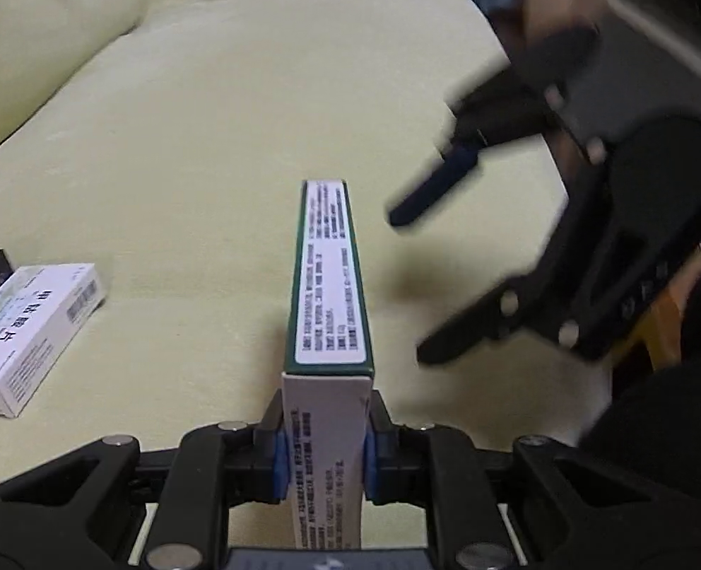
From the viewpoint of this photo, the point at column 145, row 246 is three hundred forty millimetres away.
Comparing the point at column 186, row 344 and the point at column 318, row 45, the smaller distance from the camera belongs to the point at column 186, row 344.
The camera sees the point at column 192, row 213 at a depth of three hundred sixty-eight millimetres.
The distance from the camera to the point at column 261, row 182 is three hundred ninety-three millimetres.
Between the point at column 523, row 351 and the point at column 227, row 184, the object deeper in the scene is the point at column 227, row 184.
